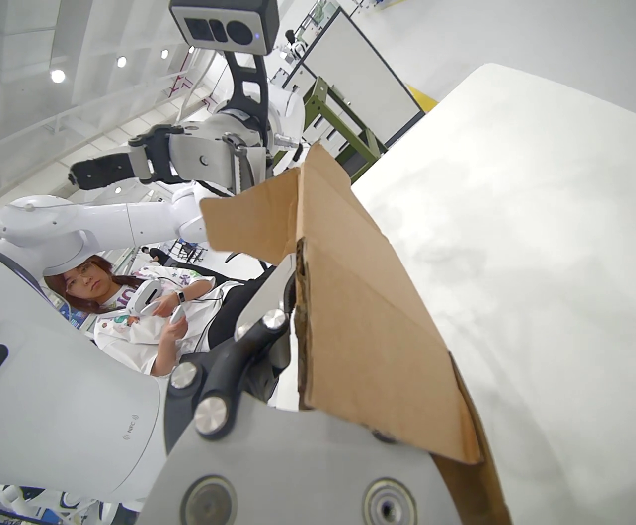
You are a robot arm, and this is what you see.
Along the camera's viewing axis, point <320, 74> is 125.1 centimetres out.
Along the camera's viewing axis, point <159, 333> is 87.9 centimetres out.
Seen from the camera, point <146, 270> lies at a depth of 97.6 centimetres.
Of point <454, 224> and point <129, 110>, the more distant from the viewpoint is point <129, 110>.
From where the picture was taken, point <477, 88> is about 37.3 centimetres away.
